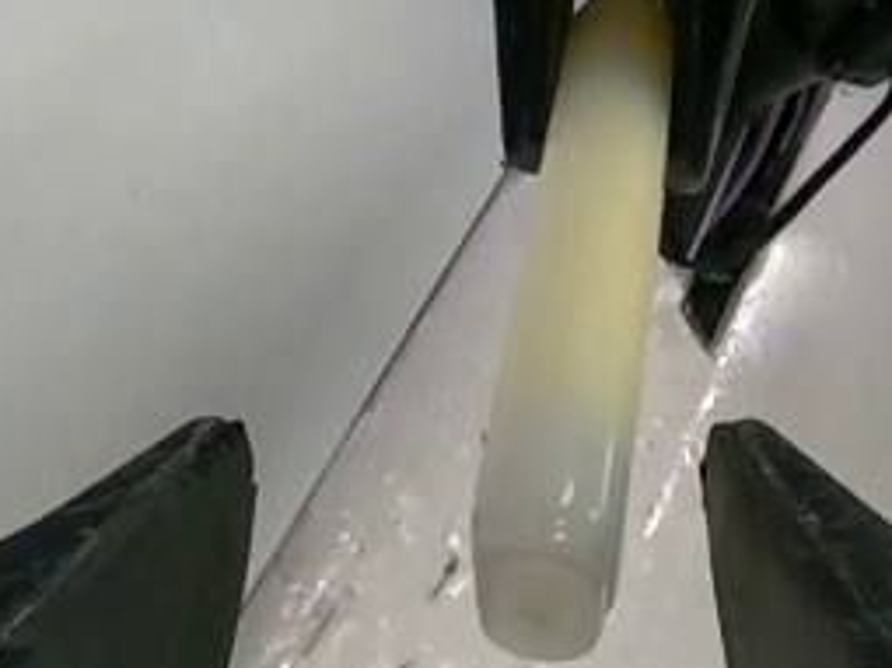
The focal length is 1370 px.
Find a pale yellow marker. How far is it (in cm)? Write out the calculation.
Position in the image: (568, 396)
Edges: (520, 293), (649, 310)
Size in the image = √((649 − 520)² + (310 − 293)²) = 130 px
Real size ≈ 1.3 cm
Depth = focal length × real size / size in the image = 1370 × 1.3 / 130 = 13.7 cm
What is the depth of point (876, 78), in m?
0.52
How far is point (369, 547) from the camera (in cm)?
40.5
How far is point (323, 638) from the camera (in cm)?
38.4
